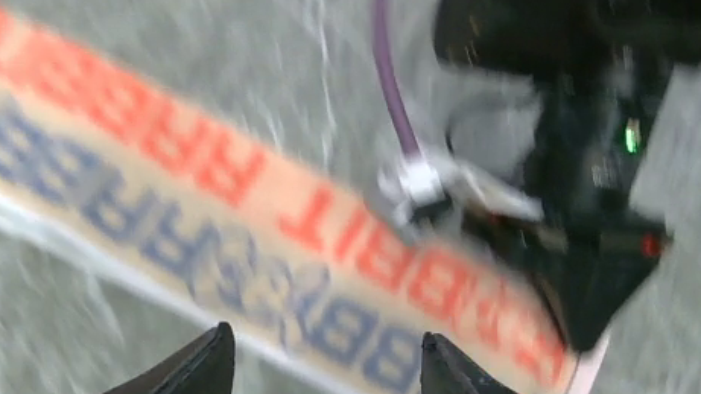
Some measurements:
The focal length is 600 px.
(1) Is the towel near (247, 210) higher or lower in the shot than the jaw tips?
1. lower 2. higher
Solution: 2.
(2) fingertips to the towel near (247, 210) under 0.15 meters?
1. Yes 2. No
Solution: 2.
